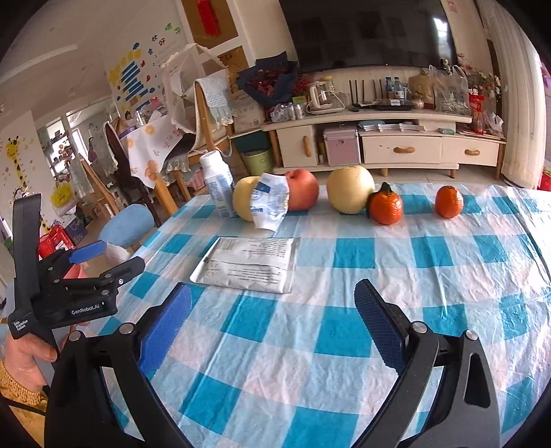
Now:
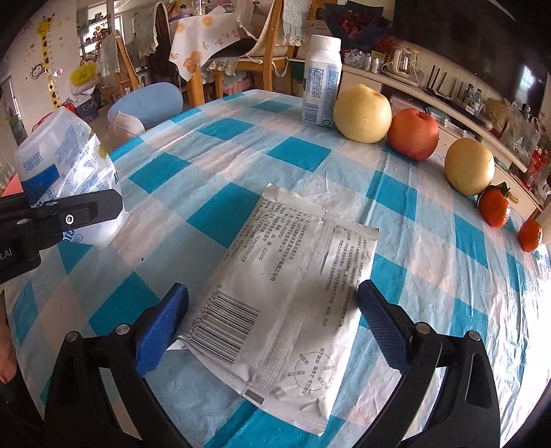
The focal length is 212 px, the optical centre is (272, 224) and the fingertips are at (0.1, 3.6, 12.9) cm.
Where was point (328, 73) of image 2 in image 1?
[219, 182]
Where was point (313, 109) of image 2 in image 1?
[223, 209]
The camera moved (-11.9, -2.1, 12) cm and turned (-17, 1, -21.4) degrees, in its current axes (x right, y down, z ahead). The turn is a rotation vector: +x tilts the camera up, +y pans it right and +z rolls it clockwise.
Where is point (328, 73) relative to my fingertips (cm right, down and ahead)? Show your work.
Match in image 1: (219, 182)
Lens distortion: too large to triangulate
Depth ≈ 21.0 cm
Right of the camera ≈ 7.1 cm
Down from the camera ≈ -19.0 cm
From the fingertips = (right, down, depth) - fingertips = (7.1, -19.0, 21.0) - (0.1, 3.6, 12.9) = (7.0, -22.6, 8.1) cm
If I closed now, would that point be between the fingertips? no
